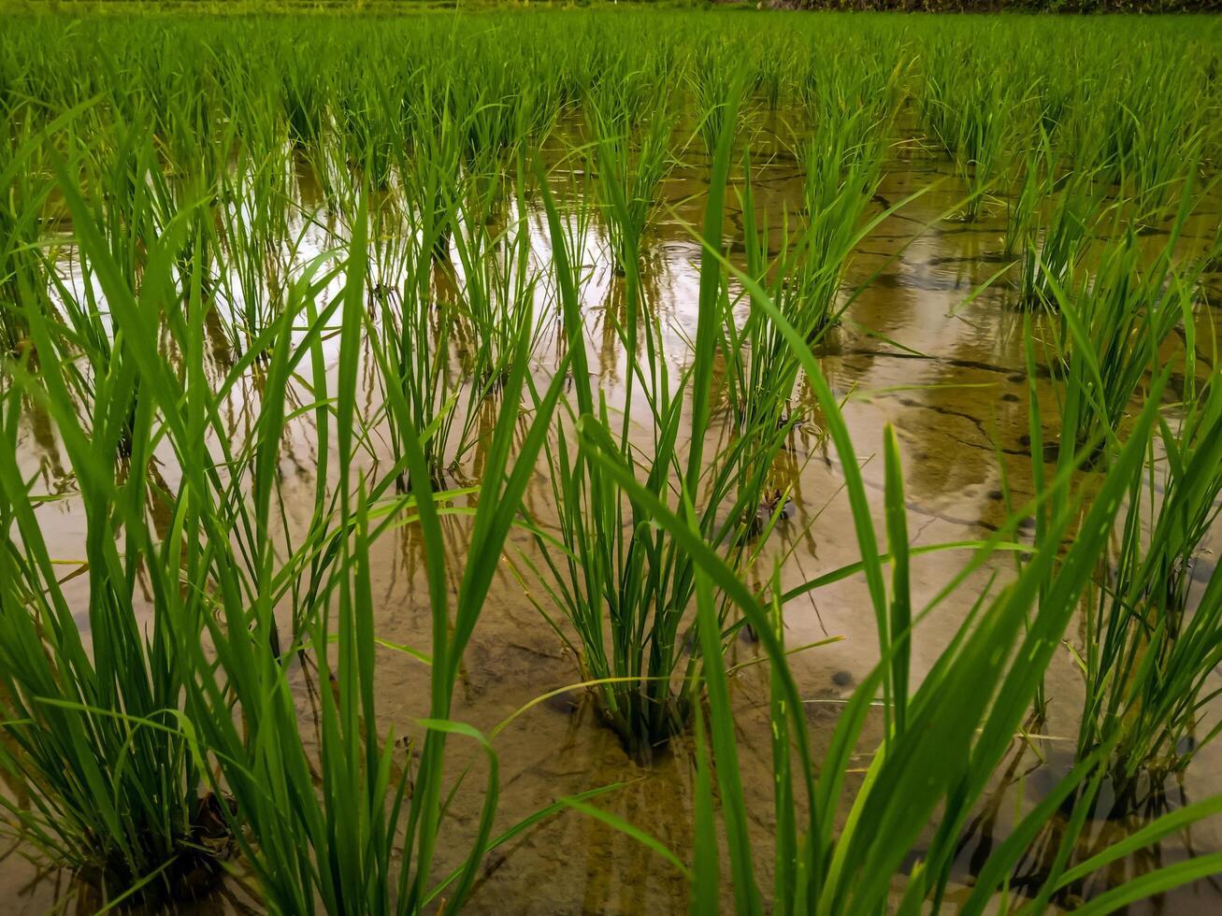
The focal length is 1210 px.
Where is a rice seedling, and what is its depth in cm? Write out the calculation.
Position in the image: (1114, 334)
Opposite edges: (1061, 461), (1186, 197)
Size in the image = √((1186 − 1061)² + (461 − 197)²) = 292 px
Real size ≈ 37.0 cm
Depth = focal length × real size / size in the image = 1210 × 37.0 / 292 = 153.3 cm
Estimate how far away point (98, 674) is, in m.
0.973
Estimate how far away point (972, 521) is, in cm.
153.9
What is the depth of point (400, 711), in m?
1.221
